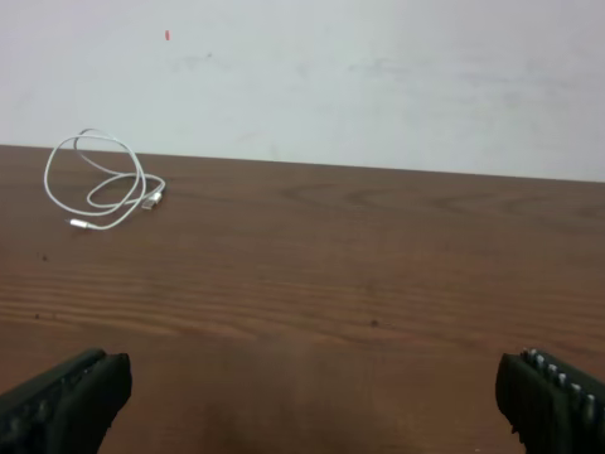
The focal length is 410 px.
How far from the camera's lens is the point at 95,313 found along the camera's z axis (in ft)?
1.097

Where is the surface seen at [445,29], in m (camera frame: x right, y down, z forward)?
(0.183, -0.252, 0.516)

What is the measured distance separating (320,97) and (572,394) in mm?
534

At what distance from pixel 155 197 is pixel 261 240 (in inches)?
5.90

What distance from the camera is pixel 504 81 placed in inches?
21.38

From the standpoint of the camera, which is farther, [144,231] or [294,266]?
[144,231]

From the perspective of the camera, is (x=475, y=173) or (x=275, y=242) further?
(x=475, y=173)

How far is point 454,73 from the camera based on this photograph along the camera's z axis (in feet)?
1.777

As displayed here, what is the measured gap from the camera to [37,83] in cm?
57.3

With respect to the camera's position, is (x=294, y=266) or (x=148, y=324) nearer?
(x=148, y=324)

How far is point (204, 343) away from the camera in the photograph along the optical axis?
31.2cm

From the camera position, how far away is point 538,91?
1.793 ft

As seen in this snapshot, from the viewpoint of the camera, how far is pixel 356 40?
0.527 m

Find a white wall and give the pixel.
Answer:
(416, 76)

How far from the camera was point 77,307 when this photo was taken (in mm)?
339

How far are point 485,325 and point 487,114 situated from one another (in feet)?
1.133

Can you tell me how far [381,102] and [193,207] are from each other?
29.1 centimetres

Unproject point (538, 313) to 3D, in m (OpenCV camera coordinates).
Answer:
(0.213, 0.078, 0.360)
